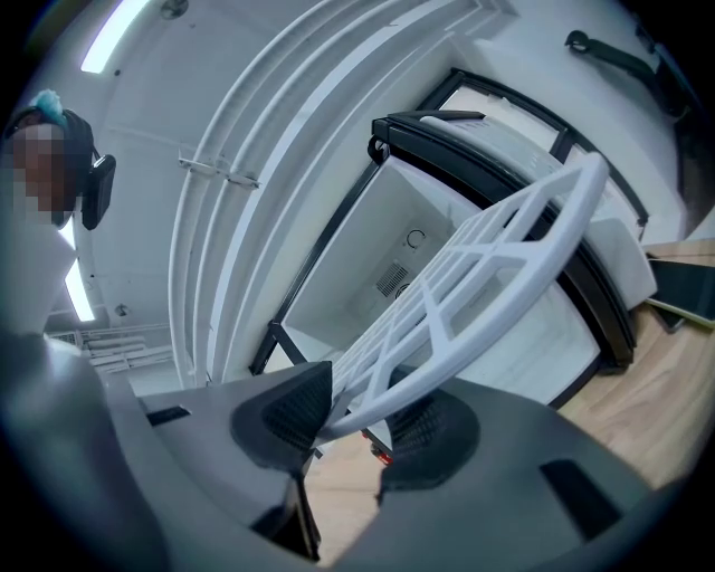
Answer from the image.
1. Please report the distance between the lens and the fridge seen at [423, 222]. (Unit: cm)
37.2 centimeters
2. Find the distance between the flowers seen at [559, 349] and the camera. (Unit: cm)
The camera can't see the flowers from here.
